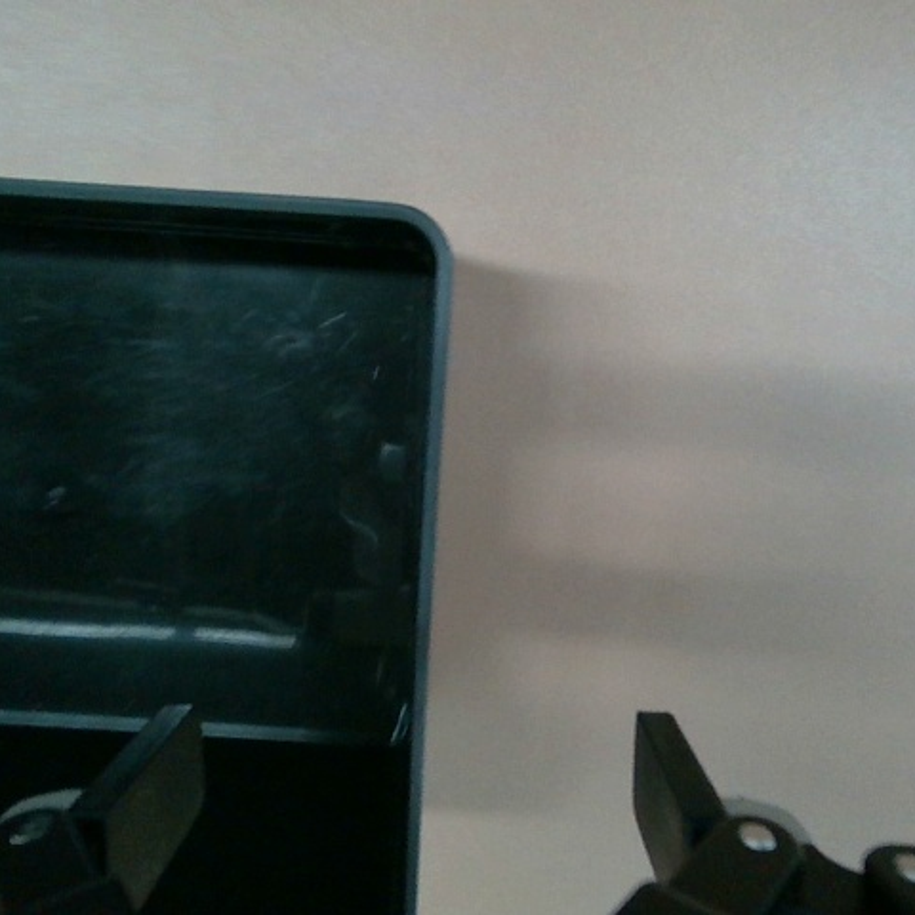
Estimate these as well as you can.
Before grasping the box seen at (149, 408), should you move the gripper right?
[a] Yes
[b] No

b

Along the approach vector, what's the offset from the TCP to the box?
[a] 7.5 centimetres
[b] 14.1 centimetres
[c] 26.5 centimetres
[d] 49.8 centimetres

b

In its own camera frame, must the tool tip rise or drop to point straight at the box?
[a] down
[b] up

b

